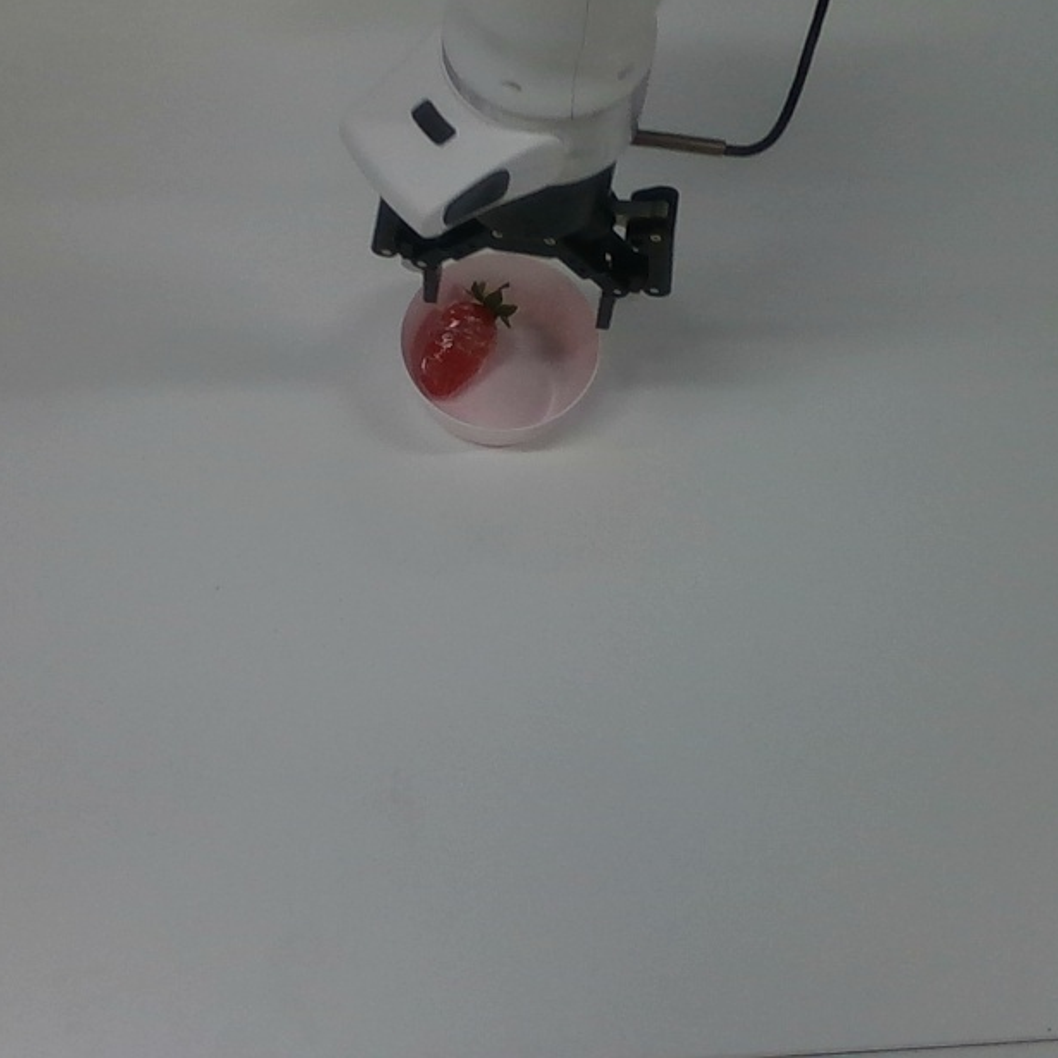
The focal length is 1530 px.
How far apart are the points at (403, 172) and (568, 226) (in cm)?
10.3
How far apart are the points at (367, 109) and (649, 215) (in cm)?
16.2
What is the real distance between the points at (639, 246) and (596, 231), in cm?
2.3
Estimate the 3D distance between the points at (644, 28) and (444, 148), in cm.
9.3
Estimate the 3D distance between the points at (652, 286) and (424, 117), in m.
0.188
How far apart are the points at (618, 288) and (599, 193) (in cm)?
9.3
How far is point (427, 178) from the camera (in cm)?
61.5
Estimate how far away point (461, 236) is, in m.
0.744
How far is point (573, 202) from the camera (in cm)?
67.4
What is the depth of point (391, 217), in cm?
74.4
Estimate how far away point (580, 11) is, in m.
0.544
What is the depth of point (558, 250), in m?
0.734
